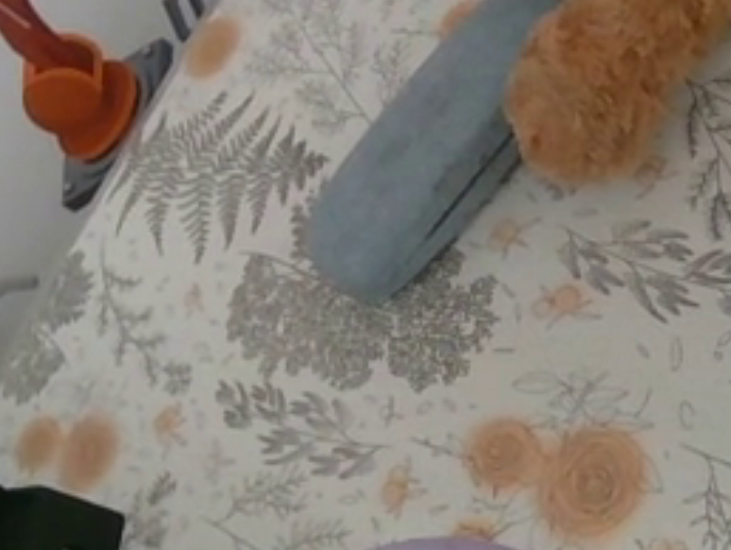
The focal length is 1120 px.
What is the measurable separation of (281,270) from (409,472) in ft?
0.45

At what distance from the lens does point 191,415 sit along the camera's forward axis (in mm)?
552

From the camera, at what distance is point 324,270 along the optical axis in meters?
0.50

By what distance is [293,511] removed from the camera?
0.49 metres

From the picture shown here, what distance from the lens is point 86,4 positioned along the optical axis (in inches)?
28.14

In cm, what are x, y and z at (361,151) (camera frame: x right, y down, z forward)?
(-0.1, -5.5, 50.4)

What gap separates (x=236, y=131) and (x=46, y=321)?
15.4 cm

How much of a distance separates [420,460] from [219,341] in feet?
0.47

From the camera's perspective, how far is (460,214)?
485mm

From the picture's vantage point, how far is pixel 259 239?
574 millimetres

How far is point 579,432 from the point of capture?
423mm

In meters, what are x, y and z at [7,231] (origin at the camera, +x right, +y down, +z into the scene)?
(-0.220, -0.027, 0.724)

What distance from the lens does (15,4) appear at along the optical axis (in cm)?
68.6

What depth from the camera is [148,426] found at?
567mm

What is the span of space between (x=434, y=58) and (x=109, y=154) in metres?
0.32

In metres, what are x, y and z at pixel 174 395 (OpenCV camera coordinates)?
(-0.093, 0.060, 0.564)

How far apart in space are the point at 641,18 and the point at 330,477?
23.1 cm

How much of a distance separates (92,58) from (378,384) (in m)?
0.35
